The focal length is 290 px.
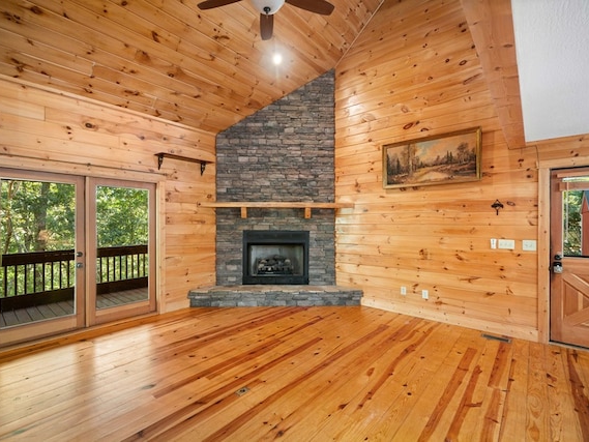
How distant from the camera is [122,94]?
358cm

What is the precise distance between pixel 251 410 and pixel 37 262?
2.97 meters

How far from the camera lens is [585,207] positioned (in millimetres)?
3236

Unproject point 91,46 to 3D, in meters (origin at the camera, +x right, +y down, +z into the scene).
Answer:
(-2.13, -1.83, 2.94)

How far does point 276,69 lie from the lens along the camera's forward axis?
14.4 feet

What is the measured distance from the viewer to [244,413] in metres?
2.04

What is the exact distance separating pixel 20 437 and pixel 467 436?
284 cm

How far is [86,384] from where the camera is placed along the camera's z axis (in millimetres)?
2360

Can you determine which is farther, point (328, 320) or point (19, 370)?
point (328, 320)

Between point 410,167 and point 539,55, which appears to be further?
point 410,167

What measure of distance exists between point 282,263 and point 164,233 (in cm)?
203

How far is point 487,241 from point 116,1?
15.9ft

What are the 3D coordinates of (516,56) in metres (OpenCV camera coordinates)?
(1.26, -0.94, 1.70)

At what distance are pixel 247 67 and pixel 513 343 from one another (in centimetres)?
479

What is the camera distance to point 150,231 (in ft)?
13.8

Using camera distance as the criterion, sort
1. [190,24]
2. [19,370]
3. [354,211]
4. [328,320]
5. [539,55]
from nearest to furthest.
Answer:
[539,55] < [19,370] < [190,24] < [328,320] < [354,211]

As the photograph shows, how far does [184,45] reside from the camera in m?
3.34

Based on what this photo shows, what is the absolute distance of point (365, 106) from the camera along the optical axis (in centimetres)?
467

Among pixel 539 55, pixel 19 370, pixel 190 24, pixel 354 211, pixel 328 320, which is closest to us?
pixel 539 55

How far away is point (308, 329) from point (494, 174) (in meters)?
3.00

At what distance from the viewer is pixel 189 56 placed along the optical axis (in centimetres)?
349

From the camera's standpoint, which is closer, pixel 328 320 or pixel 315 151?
pixel 328 320

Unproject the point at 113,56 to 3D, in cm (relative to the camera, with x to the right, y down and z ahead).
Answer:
(-202, -183, 313)
